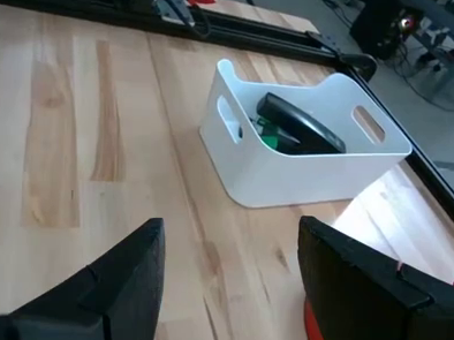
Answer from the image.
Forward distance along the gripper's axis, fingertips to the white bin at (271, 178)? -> roughly 21.5 cm
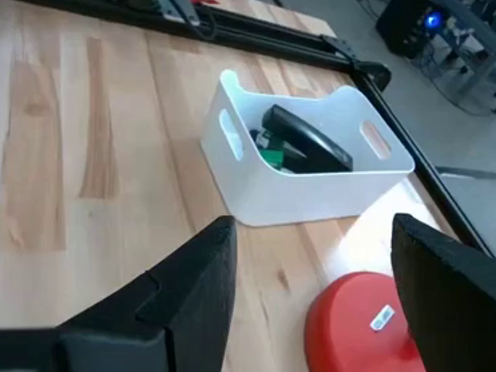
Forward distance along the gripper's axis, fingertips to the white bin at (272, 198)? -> roughly 24.9 cm
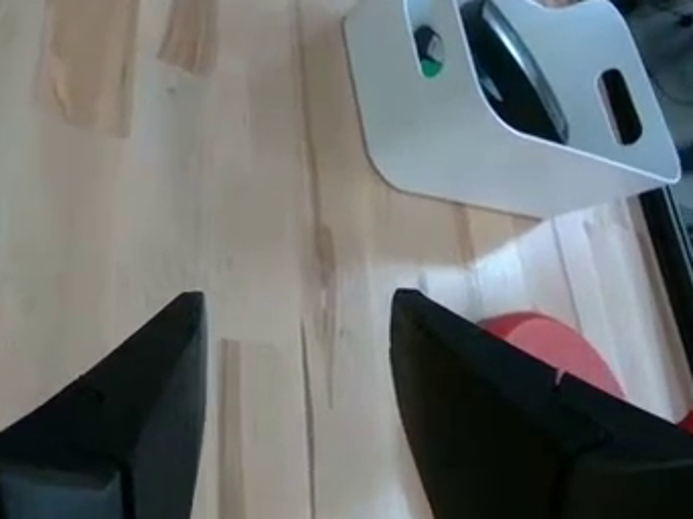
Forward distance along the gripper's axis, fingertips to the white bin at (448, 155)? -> roughly 23.2 cm
